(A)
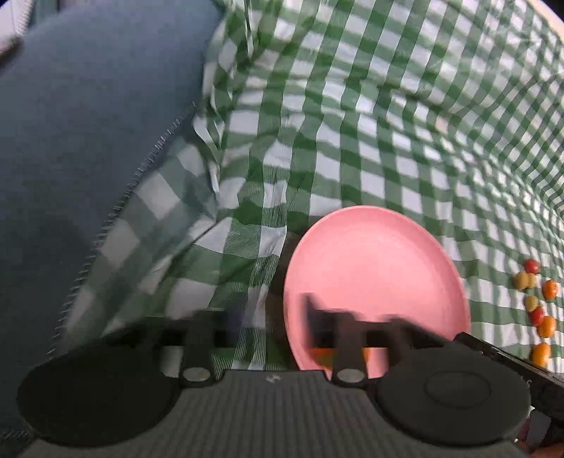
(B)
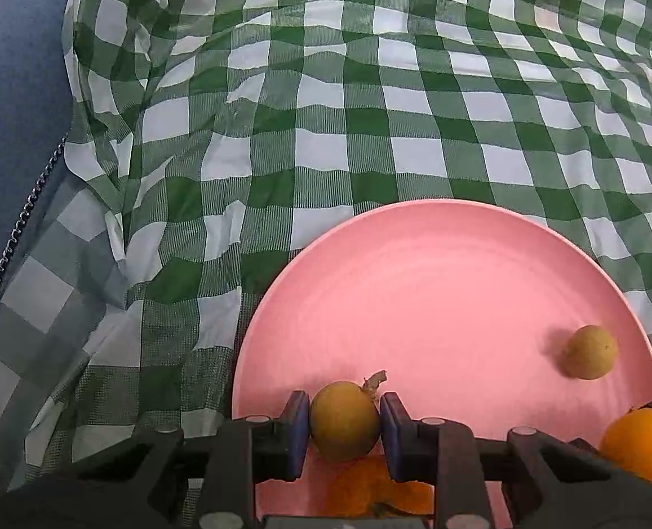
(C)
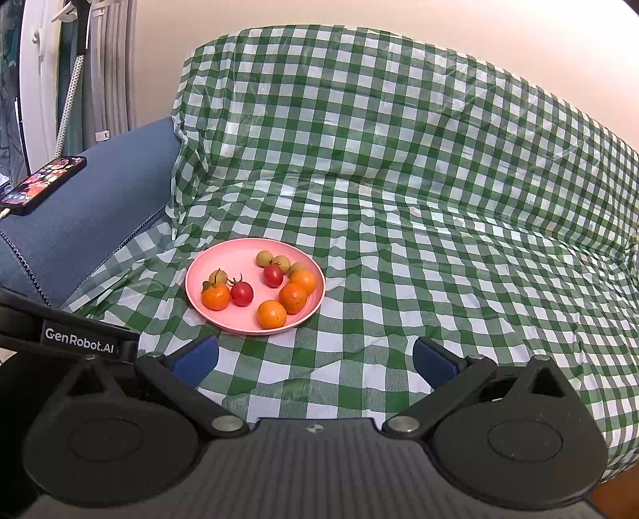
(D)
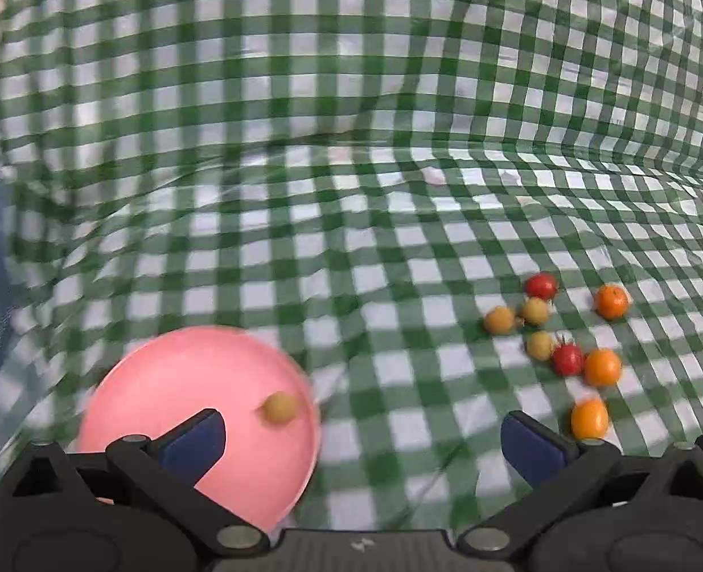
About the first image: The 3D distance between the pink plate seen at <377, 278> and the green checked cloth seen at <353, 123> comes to 0.233 m.
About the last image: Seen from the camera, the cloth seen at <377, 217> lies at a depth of 0.508 m.
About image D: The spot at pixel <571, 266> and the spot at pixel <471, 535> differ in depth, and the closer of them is the spot at pixel <471, 535>.
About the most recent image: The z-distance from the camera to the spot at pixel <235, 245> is 0.475 m.
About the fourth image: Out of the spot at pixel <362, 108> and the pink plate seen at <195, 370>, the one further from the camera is the spot at pixel <362, 108>.
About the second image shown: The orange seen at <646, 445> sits 0.108 m from the camera.
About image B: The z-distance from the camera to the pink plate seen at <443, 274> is 0.202 m.
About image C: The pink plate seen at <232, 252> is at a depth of 0.473 m.
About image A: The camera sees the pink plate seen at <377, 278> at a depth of 0.231 m.
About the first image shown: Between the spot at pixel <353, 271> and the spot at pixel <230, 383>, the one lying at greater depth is the spot at pixel <353, 271>.
